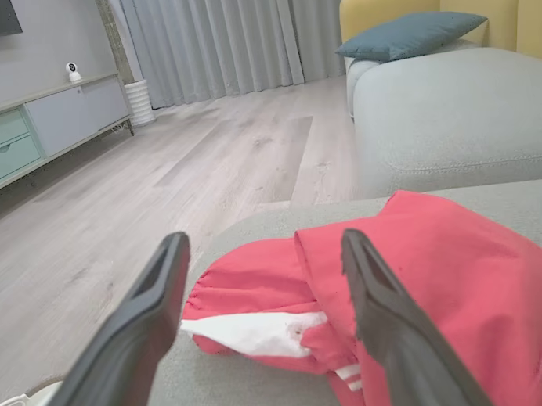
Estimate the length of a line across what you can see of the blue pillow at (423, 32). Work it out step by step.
True size: about 63.3 cm
Edge pixels: (337, 50), (484, 20)
Apparent size = sqrt((484 - 337)^2 + (50 - 20)^2) = 150 px
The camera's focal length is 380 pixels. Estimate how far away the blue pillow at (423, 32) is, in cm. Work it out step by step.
Depth = focal length * true size / apparent size = 380 * 63.3 / 150 = 160.4 cm
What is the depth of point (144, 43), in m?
3.82
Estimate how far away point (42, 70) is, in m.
2.67
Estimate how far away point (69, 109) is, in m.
2.39
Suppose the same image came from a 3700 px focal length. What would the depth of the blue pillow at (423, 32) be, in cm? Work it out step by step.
Depth = focal length * true size / apparent size = 3700 * 63.3 / 150 = 1561.4 cm
